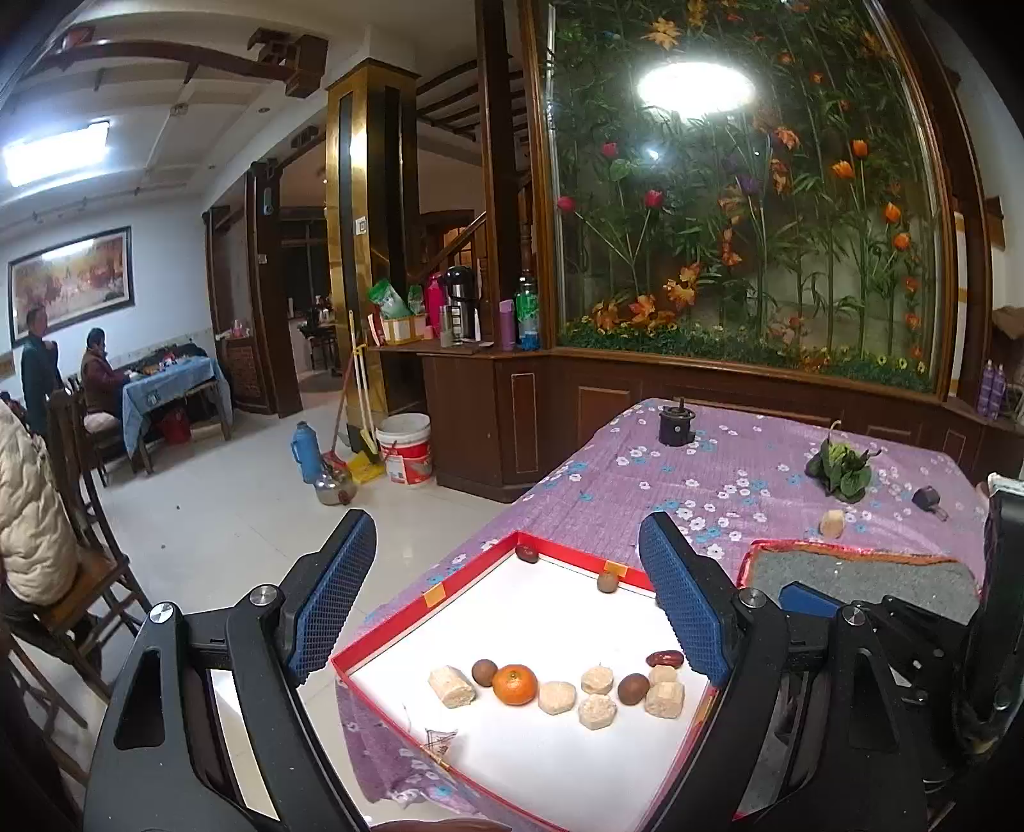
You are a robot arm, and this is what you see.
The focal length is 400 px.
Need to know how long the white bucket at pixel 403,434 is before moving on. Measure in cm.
40.2 cm.
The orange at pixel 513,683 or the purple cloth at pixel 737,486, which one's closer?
The orange.
